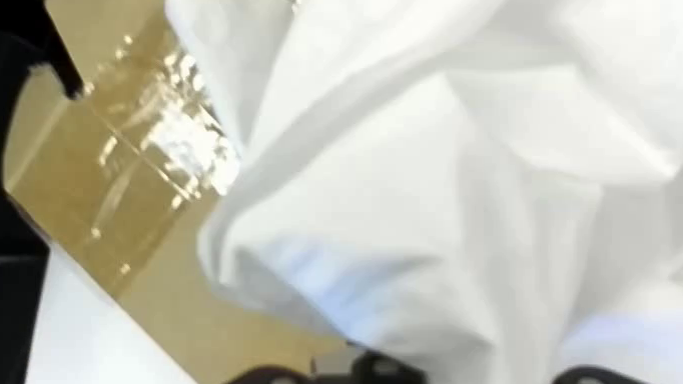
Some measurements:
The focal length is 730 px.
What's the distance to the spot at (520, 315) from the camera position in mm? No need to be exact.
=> 122 mm
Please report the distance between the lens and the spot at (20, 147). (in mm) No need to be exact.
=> 219 mm
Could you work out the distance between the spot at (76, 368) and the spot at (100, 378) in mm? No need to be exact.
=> 12 mm
